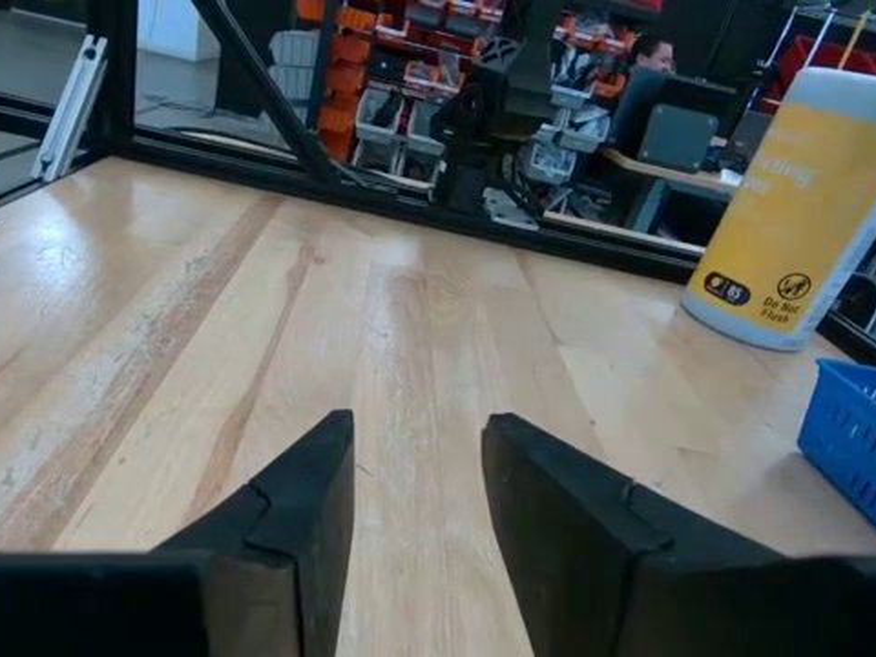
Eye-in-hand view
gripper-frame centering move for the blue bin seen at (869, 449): 0.26 m to the right / 0.11 m down
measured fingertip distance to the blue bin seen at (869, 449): 0.33 m
